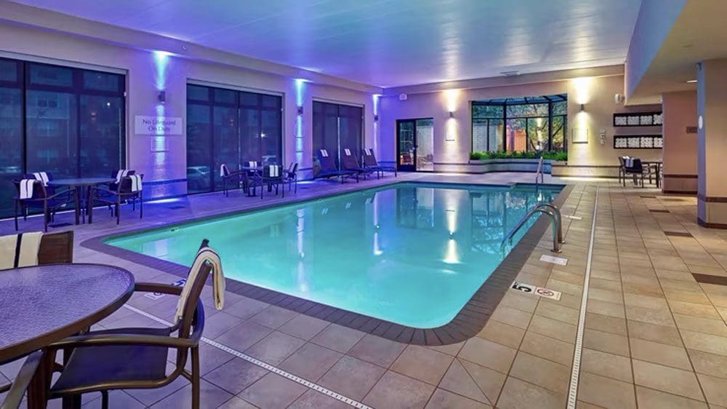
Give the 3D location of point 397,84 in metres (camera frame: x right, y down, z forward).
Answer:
(1.25, -4.43, 15.59)

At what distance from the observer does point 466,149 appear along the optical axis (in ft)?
51.5

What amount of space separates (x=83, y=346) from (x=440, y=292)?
3.26 m

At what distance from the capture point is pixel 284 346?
2.56 m

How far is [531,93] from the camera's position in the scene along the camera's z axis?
1420cm

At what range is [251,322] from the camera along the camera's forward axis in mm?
2932

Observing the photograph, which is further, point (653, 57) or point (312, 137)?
point (312, 137)

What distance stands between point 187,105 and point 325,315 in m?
8.43

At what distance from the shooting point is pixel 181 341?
156cm

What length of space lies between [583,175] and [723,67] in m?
8.07

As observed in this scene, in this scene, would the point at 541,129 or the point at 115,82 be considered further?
the point at 541,129

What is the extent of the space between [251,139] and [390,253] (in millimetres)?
7359

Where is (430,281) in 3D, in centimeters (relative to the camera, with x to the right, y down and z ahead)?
(72, 82, 450)

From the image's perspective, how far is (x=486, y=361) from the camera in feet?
7.66

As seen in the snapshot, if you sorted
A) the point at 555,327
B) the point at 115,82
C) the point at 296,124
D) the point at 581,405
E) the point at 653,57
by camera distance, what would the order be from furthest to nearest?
the point at 296,124 → the point at 115,82 → the point at 653,57 → the point at 555,327 → the point at 581,405

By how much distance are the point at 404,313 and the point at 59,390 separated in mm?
2683

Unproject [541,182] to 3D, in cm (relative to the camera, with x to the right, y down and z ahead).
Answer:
(514, -64, 1217)

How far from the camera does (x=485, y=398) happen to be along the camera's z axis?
199 cm

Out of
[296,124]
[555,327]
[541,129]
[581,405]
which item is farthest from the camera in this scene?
[541,129]

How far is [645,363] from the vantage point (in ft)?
7.53

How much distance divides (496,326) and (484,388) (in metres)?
0.78

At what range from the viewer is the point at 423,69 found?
12484mm

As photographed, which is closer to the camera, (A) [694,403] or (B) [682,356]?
(A) [694,403]
